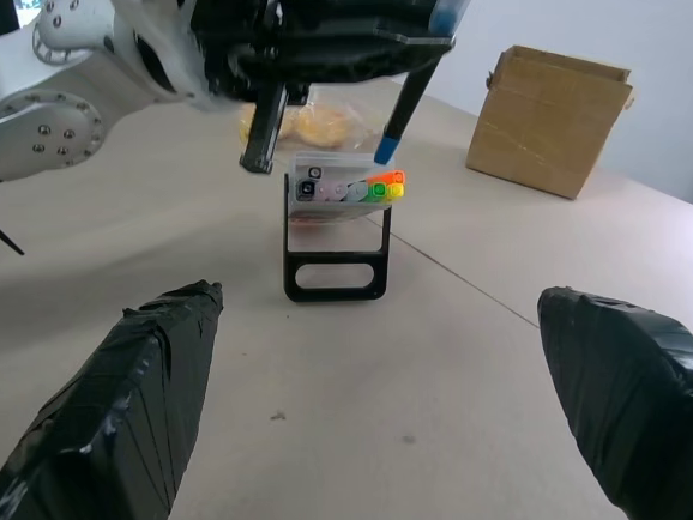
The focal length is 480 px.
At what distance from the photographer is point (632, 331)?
0.074m

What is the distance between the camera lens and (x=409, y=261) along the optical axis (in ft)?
1.280

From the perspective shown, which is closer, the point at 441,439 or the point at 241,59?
the point at 241,59

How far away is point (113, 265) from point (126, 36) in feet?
0.582

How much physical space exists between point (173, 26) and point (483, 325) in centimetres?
26.6

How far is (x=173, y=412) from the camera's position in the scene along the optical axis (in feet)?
0.242

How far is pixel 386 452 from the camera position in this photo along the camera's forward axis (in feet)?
0.808

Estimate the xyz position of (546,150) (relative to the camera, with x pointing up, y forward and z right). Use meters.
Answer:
(0.118, 0.512, 0.214)

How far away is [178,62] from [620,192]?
1.763 feet

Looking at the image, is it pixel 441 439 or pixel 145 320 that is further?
pixel 441 439

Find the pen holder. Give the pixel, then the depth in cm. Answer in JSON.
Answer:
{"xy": [336, 241], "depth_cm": 39.6}

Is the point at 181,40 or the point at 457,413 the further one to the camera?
the point at 457,413

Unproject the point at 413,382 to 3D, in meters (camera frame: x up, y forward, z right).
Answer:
(-0.075, 0.287, 0.040)

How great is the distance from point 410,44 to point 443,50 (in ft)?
0.045

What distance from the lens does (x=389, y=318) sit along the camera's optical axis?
33.3 centimetres

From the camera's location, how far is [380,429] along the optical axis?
25.7 centimetres

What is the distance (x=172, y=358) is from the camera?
7.4 cm

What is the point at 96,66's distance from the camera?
0.722 ft
